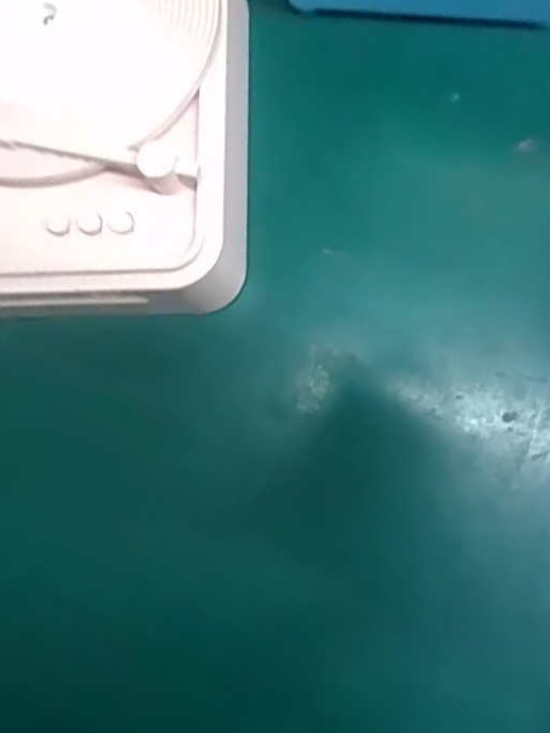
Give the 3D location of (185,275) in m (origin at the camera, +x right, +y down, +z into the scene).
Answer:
(-0.024, -0.026, 0.176)

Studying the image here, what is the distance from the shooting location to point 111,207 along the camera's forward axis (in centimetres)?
17.8

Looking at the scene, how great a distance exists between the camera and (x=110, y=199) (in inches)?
6.99

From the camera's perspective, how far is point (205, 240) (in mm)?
175

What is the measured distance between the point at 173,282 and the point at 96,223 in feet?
0.09

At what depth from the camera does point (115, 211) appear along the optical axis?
178mm

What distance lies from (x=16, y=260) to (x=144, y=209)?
39 millimetres

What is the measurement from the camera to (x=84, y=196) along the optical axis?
17.8 cm

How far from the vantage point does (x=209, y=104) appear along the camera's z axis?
177mm

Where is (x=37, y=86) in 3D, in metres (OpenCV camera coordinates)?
(-0.068, -0.081, 0.180)

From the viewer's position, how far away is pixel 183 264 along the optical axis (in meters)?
0.17

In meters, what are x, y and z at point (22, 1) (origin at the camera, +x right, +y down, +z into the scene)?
(-0.075, -0.108, 0.181)

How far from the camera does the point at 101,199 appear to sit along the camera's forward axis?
0.18 meters

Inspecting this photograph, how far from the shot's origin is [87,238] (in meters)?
0.18
